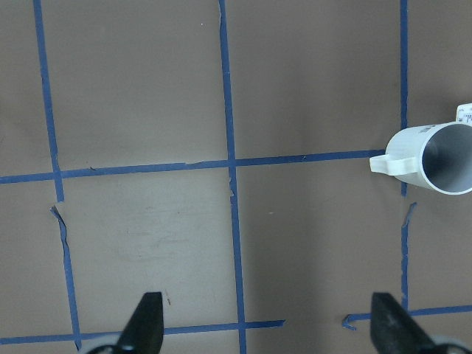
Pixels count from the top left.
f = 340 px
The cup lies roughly 414 mm from the fingertips.
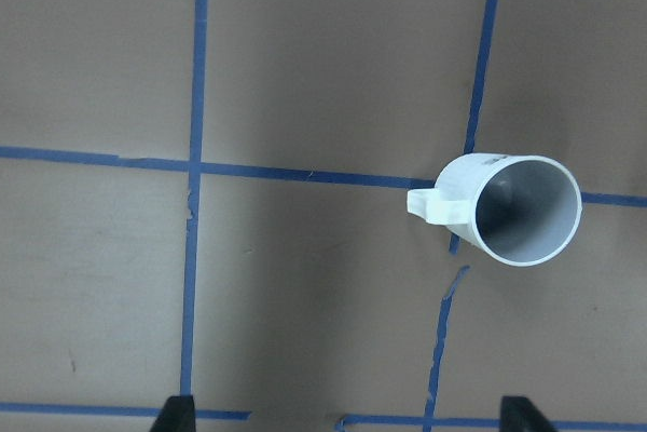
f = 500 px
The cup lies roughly 350 mm from the fingertips.
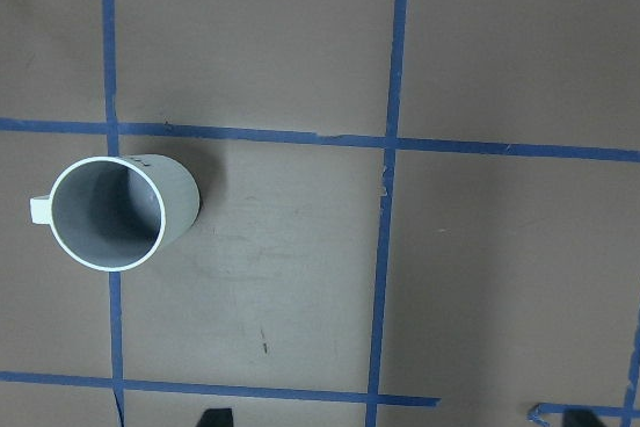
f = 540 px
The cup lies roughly 379 mm from the fingertips.
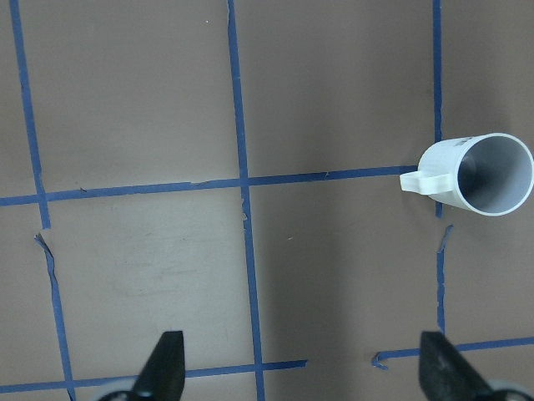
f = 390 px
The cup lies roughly 401 mm from the fingertips.
